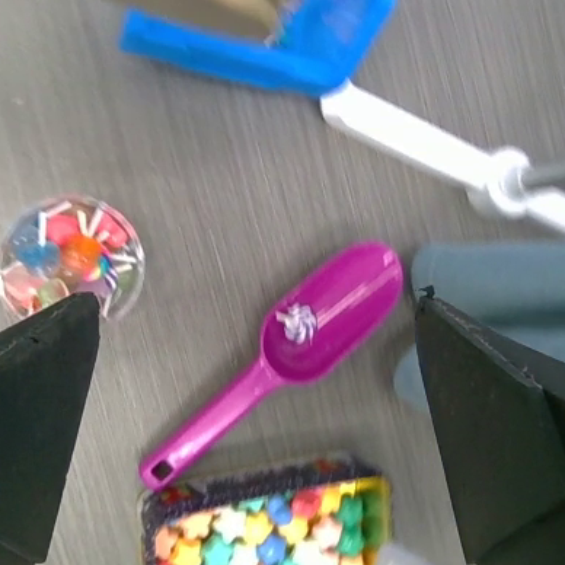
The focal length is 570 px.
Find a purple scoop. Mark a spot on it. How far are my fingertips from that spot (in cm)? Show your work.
Where the fingertips would meet: at (255, 313), depth: about 14.9 cm
Purple scoop: at (307, 331), depth: about 42.3 cm
Forward = object depth - fingertip depth = 42.3 - 14.9 = 27.4 cm
Right of the fingertips: about 3.4 cm
Down from the fingertips: about 4.7 cm
Straight-line distance = sqrt(forward^2 + right^2 + down^2) = sqrt(27.4^2 + 3.4^2 + 4.7^2) = 28.0 cm
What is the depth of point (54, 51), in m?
0.379
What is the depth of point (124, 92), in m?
0.395
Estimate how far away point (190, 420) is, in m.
0.386
